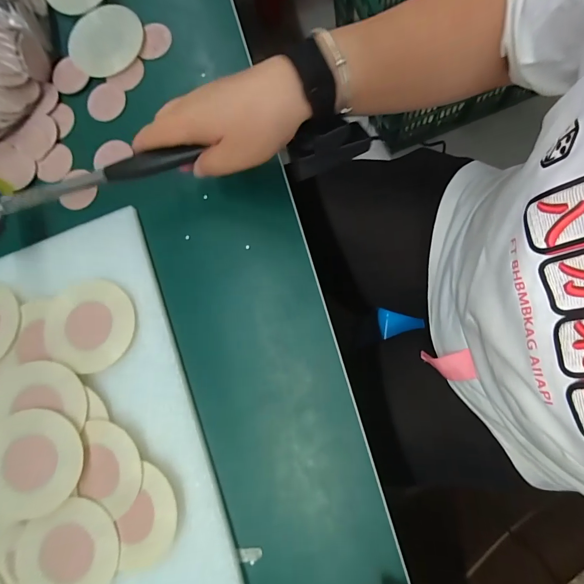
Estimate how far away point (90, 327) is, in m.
0.325
